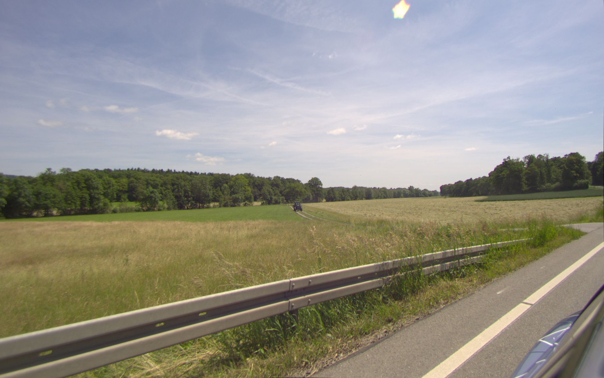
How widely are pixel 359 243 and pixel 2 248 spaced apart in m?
28.3

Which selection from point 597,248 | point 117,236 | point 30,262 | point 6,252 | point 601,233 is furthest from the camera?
point 117,236

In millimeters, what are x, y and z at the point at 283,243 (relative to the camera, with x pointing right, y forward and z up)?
(-1014, 22654, -4089)

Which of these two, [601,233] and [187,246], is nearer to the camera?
[601,233]

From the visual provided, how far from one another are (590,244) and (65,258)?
2399 cm

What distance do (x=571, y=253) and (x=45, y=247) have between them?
31160mm

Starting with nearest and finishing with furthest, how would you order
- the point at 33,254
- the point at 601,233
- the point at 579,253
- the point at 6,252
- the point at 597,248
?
1. the point at 579,253
2. the point at 597,248
3. the point at 601,233
4. the point at 33,254
5. the point at 6,252

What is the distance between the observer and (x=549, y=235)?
7.85 metres

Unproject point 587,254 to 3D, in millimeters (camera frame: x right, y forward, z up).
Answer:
(6321, 6825, -1453)

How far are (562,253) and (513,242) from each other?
1.53m

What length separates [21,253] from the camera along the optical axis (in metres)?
21.4

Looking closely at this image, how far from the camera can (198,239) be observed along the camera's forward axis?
25516 mm

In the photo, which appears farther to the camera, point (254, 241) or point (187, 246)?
point (254, 241)

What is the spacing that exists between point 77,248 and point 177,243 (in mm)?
7561

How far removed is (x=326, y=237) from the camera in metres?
25.9

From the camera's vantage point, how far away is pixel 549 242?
782cm

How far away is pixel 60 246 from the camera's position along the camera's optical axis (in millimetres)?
25748

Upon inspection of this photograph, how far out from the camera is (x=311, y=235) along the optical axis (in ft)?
87.1

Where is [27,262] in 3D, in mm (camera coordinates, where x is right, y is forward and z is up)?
(-15577, 17975, -4274)

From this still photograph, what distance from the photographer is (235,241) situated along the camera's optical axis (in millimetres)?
24471

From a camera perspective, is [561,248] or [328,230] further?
[328,230]

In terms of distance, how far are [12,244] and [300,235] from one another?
25167 millimetres

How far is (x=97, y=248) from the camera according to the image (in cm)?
2377
